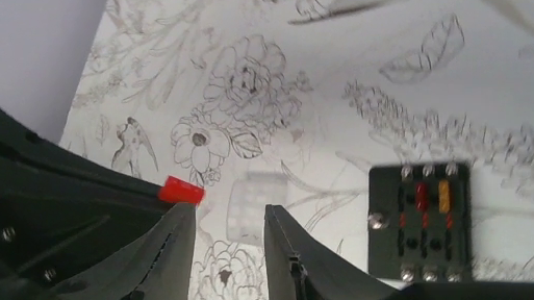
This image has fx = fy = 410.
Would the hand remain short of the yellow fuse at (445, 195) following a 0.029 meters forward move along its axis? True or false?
true
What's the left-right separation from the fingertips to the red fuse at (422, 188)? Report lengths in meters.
right 0.131 meters
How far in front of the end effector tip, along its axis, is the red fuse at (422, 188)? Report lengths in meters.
0.081 meters
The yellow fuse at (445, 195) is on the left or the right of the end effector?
right
